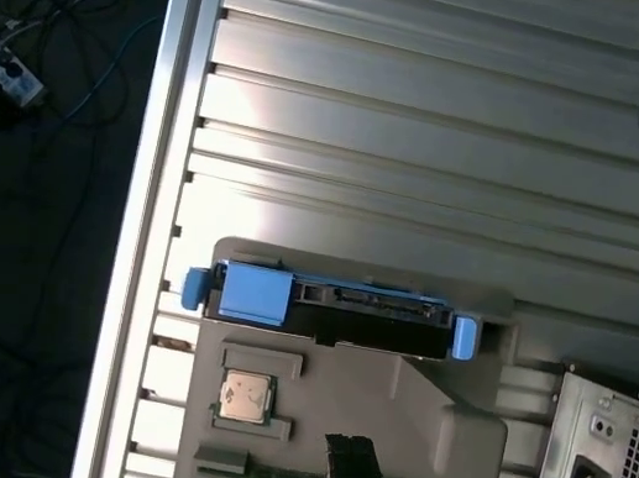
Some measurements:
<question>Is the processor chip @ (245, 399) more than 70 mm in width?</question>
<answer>no</answer>
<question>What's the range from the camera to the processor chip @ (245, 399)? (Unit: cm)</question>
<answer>33.5 cm</answer>
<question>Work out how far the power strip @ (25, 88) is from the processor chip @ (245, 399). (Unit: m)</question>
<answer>1.096 m</answer>
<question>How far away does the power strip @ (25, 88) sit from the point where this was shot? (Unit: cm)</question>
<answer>109.5 cm</answer>
